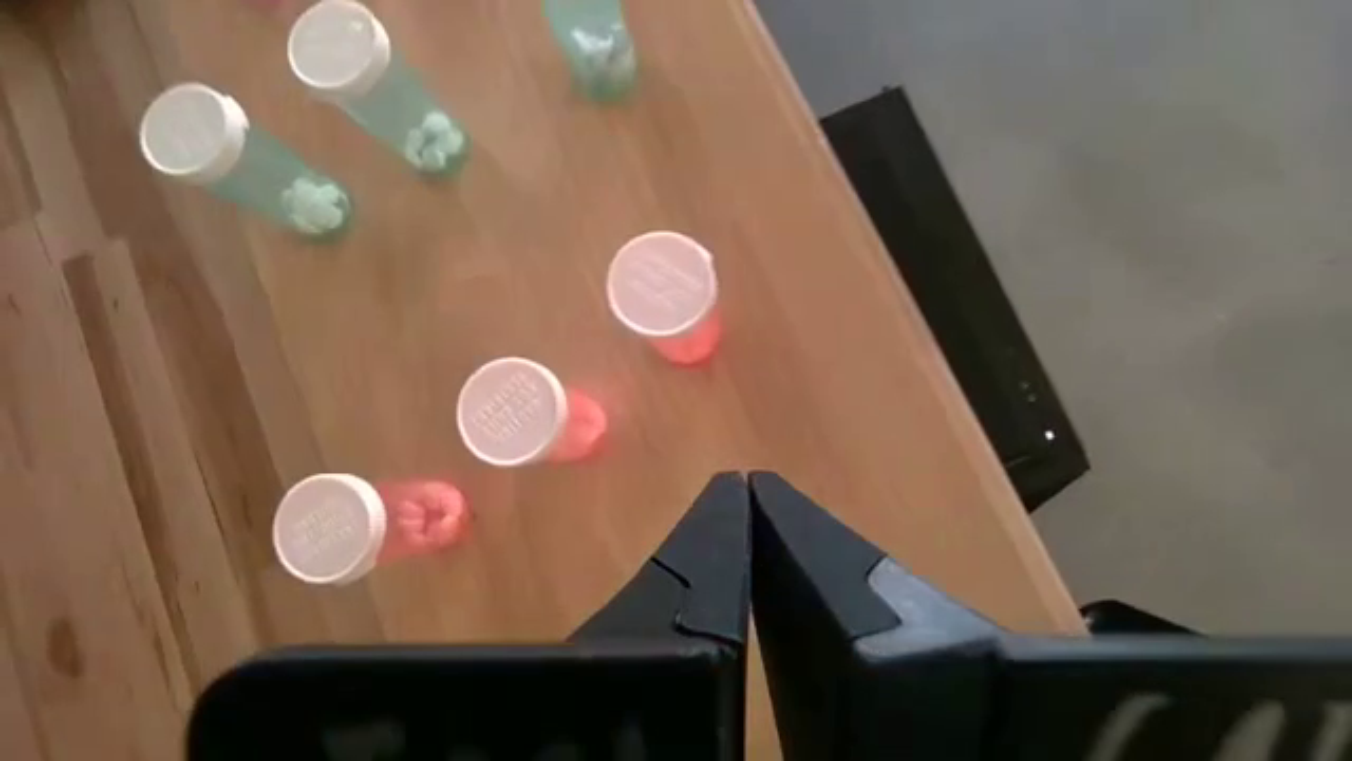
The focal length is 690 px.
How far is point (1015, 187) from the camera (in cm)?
121.2
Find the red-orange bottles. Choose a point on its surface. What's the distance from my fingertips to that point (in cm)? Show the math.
Where the fingertips would meet: at (757, 497), depth ≈ 10.9 cm
Red-orange bottles: at (660, 286), depth ≈ 16.4 cm
Ahead = object depth − fingertip depth = 16.4 − 10.9 = 5.5 cm
Right of the fingertips ≈ -1.8 cm
Down from the fingertips ≈ -4.1 cm
Distance = √(ahead² + right² + down²) = √(5.5² + (-1.8)² + (-4.1)²) = 7.1 cm
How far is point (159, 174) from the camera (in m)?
0.42
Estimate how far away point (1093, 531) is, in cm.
111.9
